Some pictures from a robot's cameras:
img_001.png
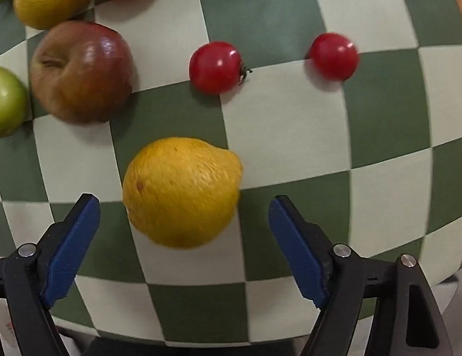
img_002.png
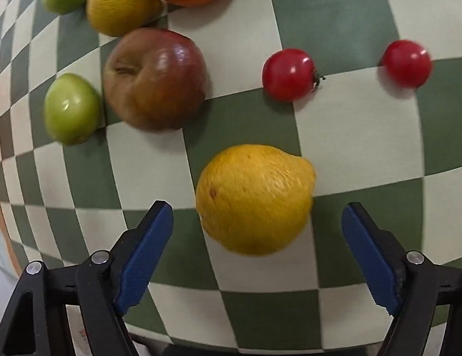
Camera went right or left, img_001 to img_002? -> left
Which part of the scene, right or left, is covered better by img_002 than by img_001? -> left
